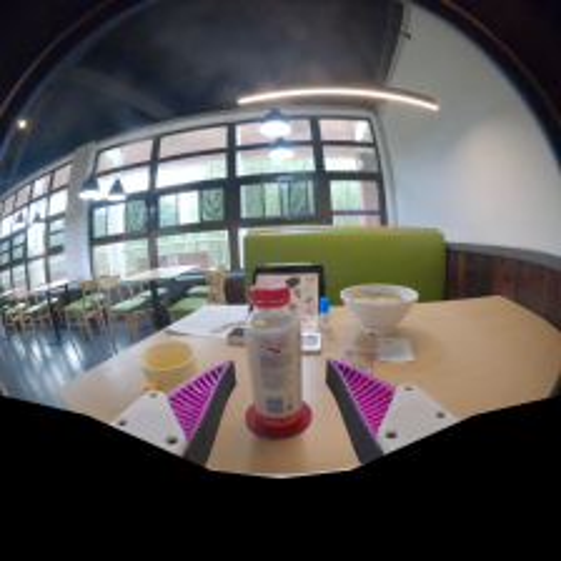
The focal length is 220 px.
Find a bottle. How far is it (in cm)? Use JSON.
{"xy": [274, 356], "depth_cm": 19.5}
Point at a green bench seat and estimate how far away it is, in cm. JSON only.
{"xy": [351, 259], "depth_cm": 123.3}
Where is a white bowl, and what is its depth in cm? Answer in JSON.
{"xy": [379, 309], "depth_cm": 42.1}
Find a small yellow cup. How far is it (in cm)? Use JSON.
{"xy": [169, 361], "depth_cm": 29.4}
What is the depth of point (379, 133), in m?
2.316
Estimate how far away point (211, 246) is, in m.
2.962
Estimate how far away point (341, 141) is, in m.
2.572
